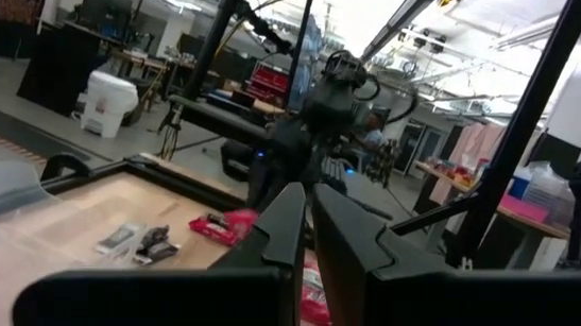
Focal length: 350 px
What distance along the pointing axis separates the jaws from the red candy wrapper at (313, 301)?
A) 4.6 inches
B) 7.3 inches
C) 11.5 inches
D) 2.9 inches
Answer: C) 11.5 inches
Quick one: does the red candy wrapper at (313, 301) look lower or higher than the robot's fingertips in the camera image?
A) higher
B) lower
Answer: B) lower
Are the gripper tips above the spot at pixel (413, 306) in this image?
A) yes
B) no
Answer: A) yes
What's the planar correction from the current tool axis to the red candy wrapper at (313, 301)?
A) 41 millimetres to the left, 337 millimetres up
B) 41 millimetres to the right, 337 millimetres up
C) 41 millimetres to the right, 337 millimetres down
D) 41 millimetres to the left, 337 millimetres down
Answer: C) 41 millimetres to the right, 337 millimetres down
